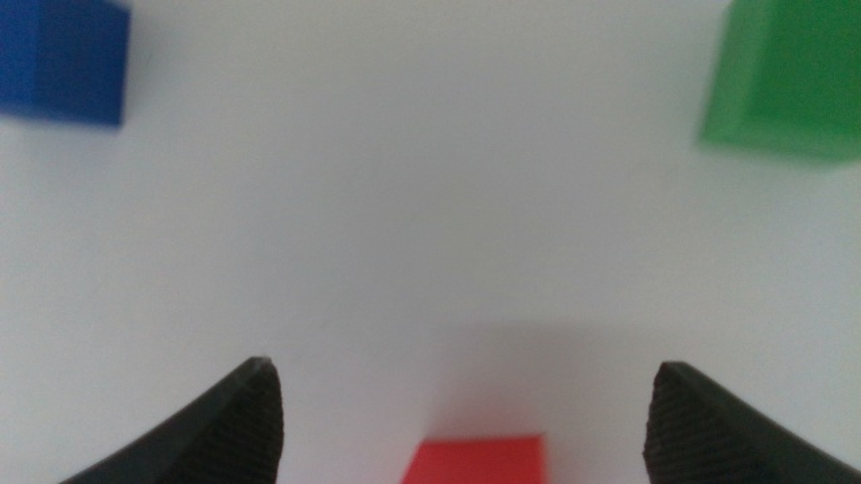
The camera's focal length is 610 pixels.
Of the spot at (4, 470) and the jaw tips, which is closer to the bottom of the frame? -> the spot at (4, 470)
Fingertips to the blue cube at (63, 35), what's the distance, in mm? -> 197
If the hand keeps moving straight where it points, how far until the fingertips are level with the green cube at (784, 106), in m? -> 0.091
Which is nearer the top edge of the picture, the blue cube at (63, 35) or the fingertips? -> the blue cube at (63, 35)
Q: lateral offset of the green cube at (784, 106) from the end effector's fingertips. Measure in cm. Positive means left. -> -10.2
